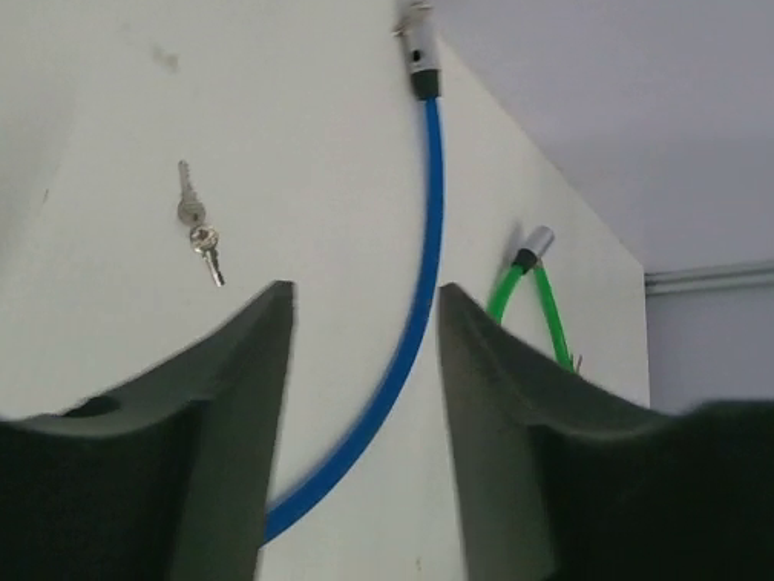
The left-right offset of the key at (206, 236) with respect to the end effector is 0.089 m to the left.
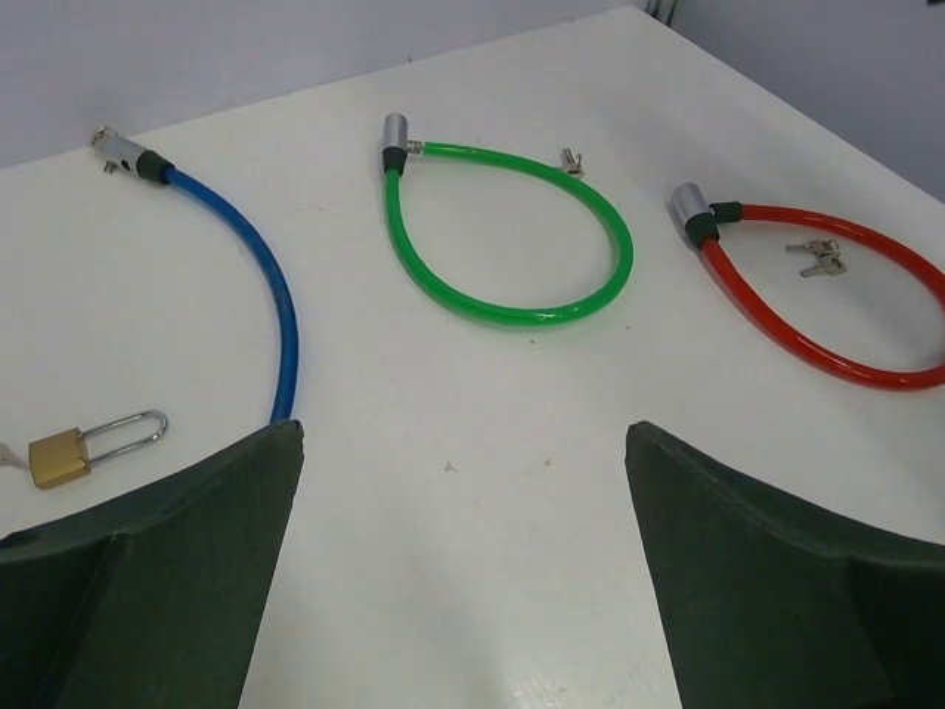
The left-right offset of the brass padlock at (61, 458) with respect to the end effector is 0.237 m to the left.
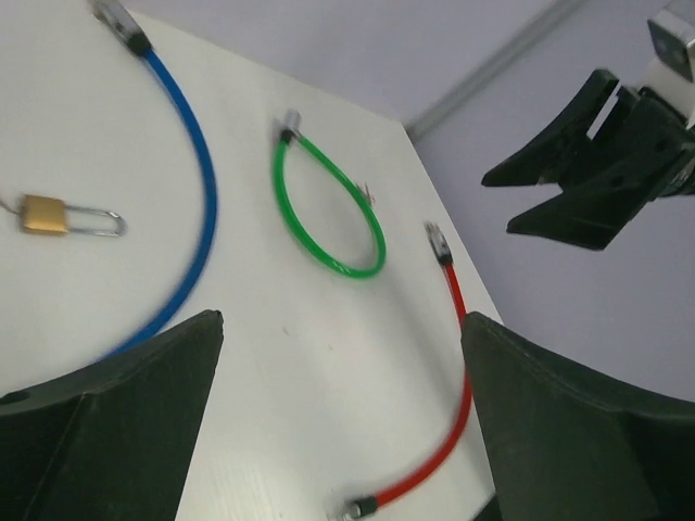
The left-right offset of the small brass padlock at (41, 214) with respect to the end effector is 0.226 m to the left.
